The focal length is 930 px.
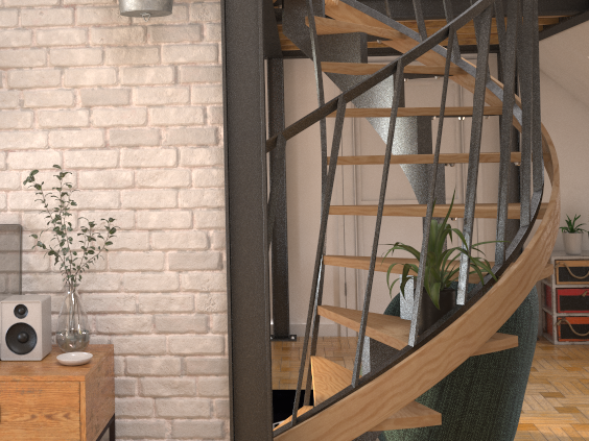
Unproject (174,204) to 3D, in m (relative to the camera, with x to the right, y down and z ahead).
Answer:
(-0.41, -0.05, 3.17)

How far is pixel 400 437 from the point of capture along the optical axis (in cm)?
477

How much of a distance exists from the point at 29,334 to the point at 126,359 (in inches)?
15.4

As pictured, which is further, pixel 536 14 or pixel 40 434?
pixel 536 14

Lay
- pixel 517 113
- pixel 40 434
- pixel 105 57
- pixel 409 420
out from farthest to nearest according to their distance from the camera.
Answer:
pixel 517 113, pixel 409 420, pixel 105 57, pixel 40 434

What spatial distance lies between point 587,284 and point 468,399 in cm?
329

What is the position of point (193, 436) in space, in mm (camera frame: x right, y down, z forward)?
(-346, 731, 3236)

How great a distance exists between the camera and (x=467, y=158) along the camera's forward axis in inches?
170

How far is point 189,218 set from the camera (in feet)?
10.4

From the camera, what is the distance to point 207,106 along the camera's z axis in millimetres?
3144

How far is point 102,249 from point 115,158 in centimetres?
32

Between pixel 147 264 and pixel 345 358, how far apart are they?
4.20 metres

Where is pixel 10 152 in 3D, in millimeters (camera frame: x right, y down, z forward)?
(-987, -232, 3157)

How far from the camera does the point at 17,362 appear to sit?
293 cm

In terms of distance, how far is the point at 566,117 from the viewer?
25.7ft

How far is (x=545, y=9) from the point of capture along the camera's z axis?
548cm

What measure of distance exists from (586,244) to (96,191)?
5.68 m

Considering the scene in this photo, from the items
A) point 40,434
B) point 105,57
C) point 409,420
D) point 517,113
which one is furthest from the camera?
point 517,113

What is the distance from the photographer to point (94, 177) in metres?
3.16

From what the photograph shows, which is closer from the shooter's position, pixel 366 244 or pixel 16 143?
pixel 16 143

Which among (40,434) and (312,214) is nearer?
(40,434)

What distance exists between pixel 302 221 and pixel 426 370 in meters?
4.57

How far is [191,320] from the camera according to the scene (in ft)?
10.5
